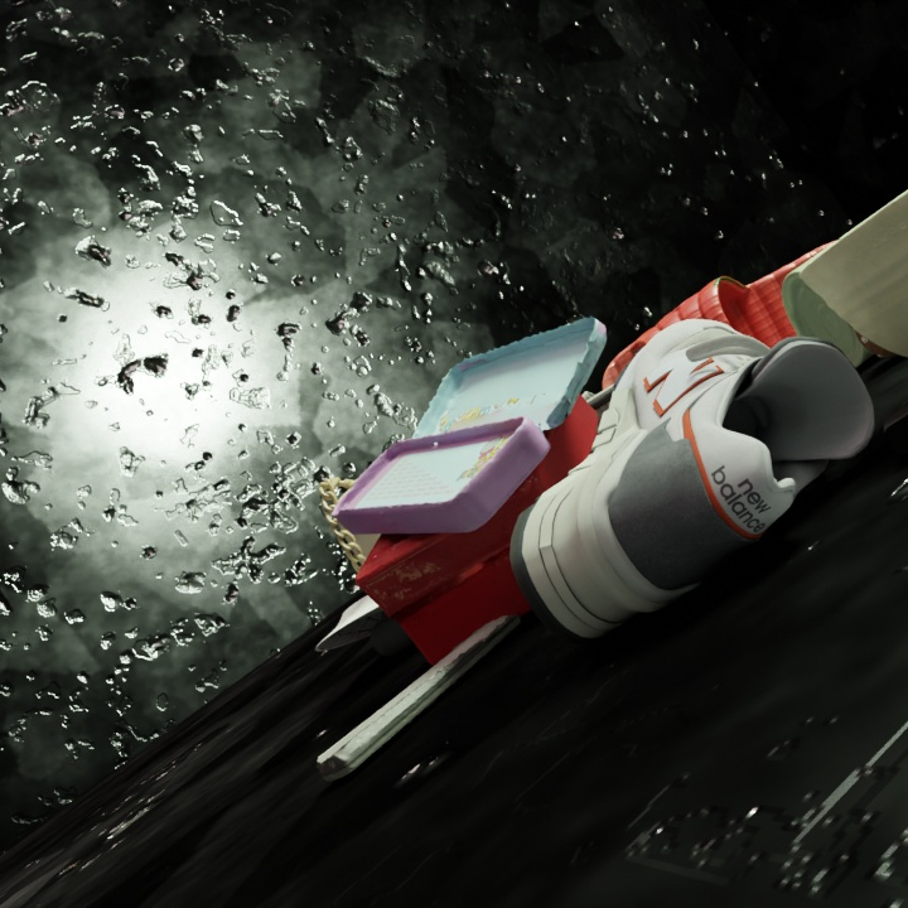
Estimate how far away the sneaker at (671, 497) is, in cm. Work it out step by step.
Edges: (532, 609), (839, 348)
Actual span parallel to the image plane ≈ 17.8 cm
Apparent span = sqrt((839 - 532)^2 + (609 - 348)^2) = 403 px
Focal length ≈ 1160 px
Distance = focal length * actual span / apparent span = 1160 * 17.8 / 403 = 51.2 cm
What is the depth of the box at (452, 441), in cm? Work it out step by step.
Edges: (585, 318), (400, 534)
Actual span parallel to the image plane ≈ 17.7 cm
Apparent span = sqrt((585 - 400)^2 + (534 - 318)^2) = 284 px
Distance = focal length * actual span / apparent span = 1160 * 17.7 / 284 = 72.3 cm
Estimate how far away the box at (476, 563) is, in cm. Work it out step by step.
Edges: (360, 589), (599, 420)
Actual span parallel to the image plane ≈ 18.5 cm
Apparent span = sqrt((599 - 360)^2 + (589 - 420)^2) = 293 px
Distance = focal length * actual span / apparent span = 1160 * 18.5 / 293 = 73.2 cm
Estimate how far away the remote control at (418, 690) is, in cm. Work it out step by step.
Edges: (320, 776), (519, 619)
Actual span parallel to the image plane ≈ 13.5 cm
Apparent span = sqrt((519 - 320)^2 + (776 - 619)^2) = 253 px
Distance = focal length * actual span / apparent span = 1160 * 13.5 / 253 = 61.9 cm
